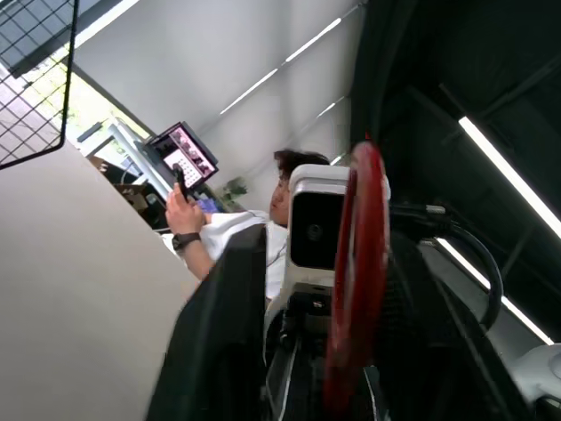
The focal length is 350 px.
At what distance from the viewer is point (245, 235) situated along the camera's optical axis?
0.284 ft

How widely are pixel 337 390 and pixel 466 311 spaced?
3.0 centimetres

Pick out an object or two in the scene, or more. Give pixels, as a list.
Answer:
- phone (180, 180)

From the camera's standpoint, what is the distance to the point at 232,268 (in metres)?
0.073

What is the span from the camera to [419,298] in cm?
6.3

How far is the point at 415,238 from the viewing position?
154 mm

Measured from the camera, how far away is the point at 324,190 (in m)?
0.149

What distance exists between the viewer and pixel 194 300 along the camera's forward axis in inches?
2.74

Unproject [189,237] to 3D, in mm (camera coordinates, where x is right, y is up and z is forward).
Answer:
(-237, -70, 924)

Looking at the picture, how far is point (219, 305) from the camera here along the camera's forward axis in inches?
2.53

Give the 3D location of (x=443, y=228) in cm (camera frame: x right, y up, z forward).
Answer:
(7.0, -0.8, 15.0)

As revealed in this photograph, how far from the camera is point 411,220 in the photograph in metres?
0.152
